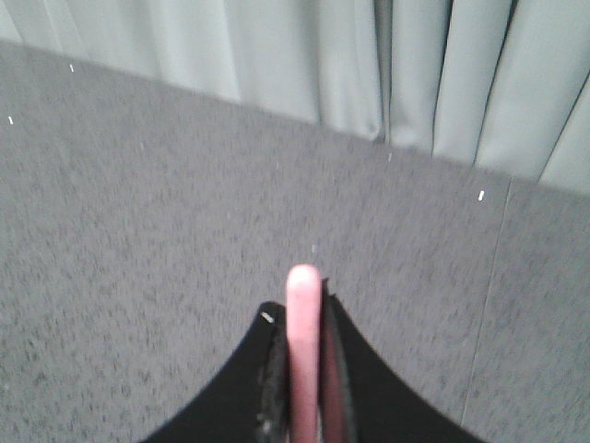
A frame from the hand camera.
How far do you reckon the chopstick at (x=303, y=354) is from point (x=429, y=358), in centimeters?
I'd say 28.6 centimeters.
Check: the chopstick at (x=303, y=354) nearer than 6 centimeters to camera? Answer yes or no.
No
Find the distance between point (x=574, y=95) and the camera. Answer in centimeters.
I'd estimate 43.6 centimeters.
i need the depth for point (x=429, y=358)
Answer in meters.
It's 0.347 meters away.
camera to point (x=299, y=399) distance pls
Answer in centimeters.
9.4 centimeters, roughly.
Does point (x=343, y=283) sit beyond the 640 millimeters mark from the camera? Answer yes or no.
No
